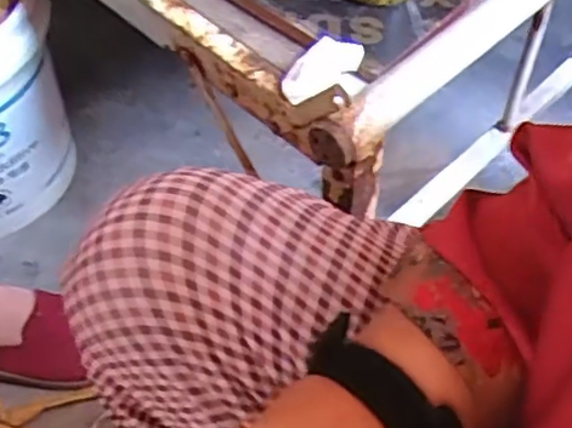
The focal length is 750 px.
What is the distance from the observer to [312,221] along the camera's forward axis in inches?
14.26

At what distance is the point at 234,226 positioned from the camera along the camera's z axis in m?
0.342

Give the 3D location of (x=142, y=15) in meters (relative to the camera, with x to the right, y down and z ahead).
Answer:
(-0.108, -0.152, 0.578)

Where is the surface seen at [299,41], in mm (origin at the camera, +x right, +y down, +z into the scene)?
(11, -124, 537)

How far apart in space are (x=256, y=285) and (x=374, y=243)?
69 mm

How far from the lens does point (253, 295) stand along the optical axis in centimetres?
33.7

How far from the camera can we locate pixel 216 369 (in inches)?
13.46

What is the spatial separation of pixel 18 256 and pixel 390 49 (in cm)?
53.7

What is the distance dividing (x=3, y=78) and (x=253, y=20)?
294mm

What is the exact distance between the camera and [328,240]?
358 mm

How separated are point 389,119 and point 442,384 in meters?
0.247

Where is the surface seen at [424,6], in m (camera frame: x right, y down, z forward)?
(0.105, -0.157, 0.555)

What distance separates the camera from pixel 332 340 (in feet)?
0.911

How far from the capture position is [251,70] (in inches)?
20.61

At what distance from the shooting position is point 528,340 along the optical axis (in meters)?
0.275

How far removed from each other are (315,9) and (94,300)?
0.295 m

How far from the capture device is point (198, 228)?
33.7 centimetres
